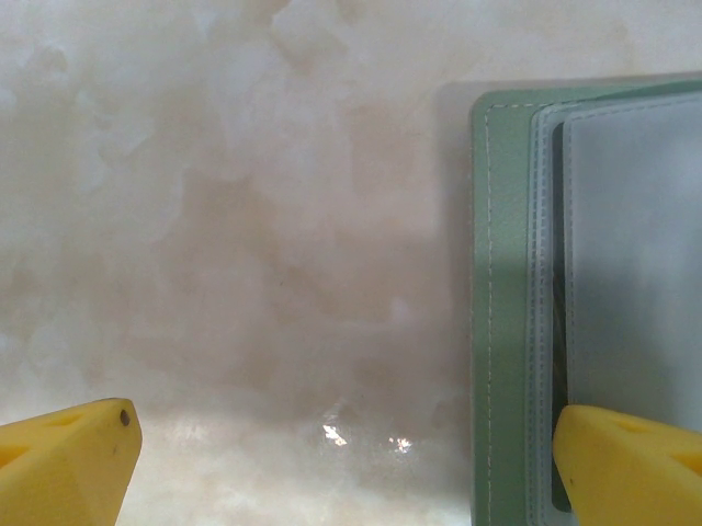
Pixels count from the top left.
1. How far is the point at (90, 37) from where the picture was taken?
121 mm from the camera.
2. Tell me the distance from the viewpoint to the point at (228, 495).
122 mm.
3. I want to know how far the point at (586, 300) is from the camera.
Approximately 88 mm.
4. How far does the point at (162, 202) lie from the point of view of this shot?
About 120 mm.
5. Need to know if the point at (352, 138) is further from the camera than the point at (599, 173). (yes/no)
Yes.
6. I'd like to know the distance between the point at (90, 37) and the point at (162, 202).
About 52 mm apart.
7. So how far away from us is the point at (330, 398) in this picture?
Estimated at 113 mm.
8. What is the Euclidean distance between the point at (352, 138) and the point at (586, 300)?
Roughly 64 mm in a straight line.
